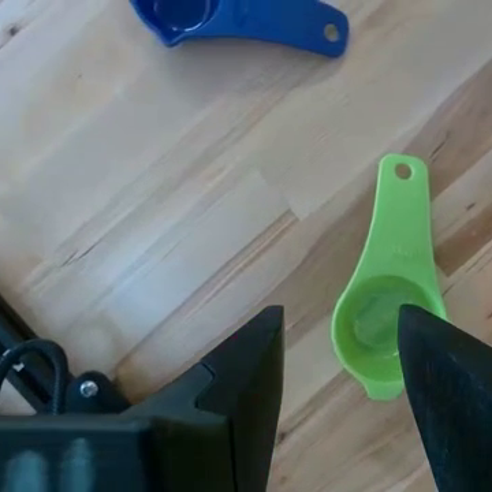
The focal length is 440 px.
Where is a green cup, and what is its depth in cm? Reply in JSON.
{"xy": [387, 295], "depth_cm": 26.9}
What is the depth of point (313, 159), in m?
0.28
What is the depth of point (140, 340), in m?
0.28
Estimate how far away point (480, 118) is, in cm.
28.1
